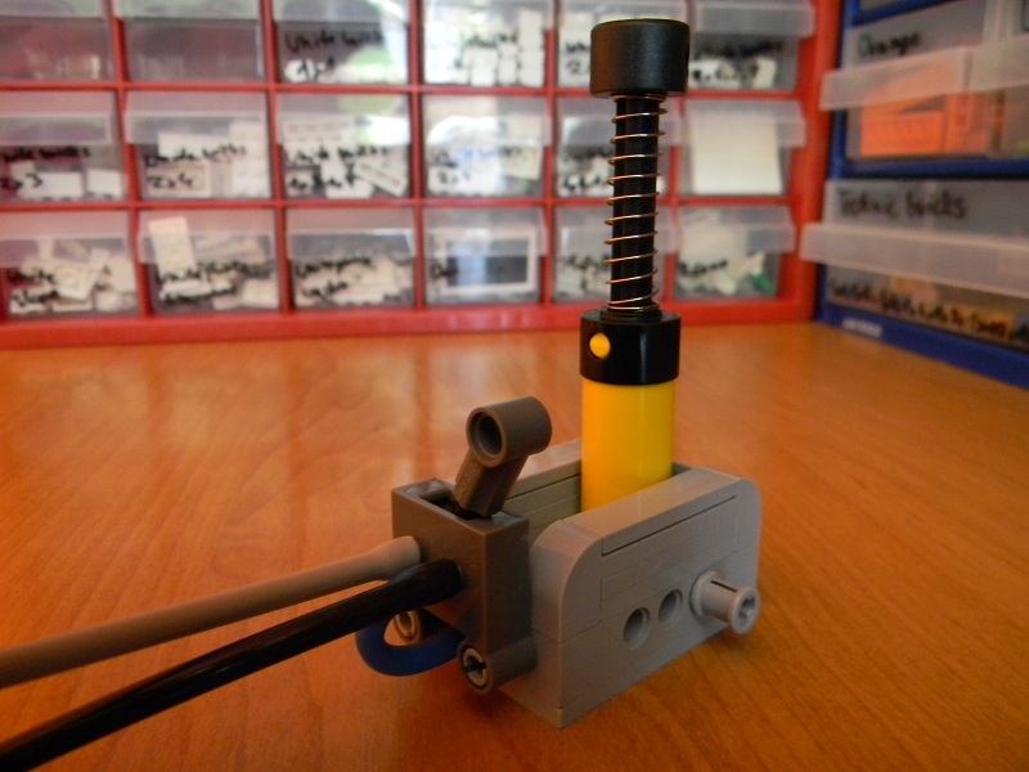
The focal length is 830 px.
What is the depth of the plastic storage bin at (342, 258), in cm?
42.1
